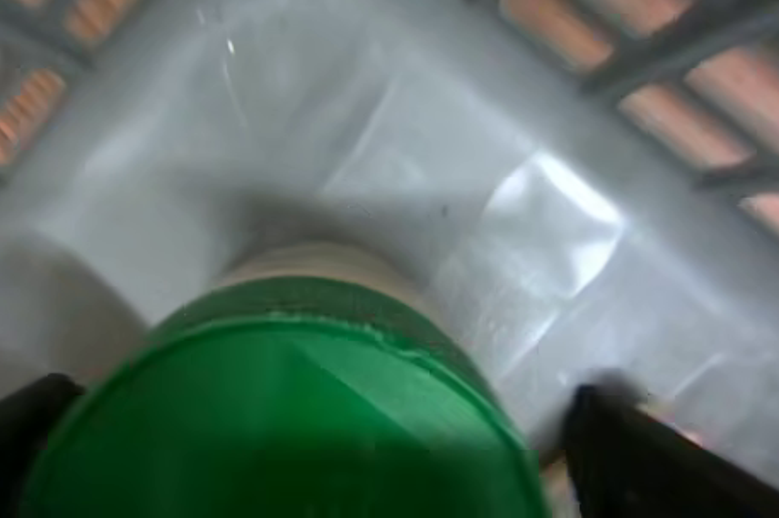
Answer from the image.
Which direction, up or down in its own view, must the hand go to point right at the green cap @ (287, 406)?
Answer: Up
Tell me how far into the scene the green cap @ (287, 406) sits, measured from the camera.
Answer: Around 63 millimetres
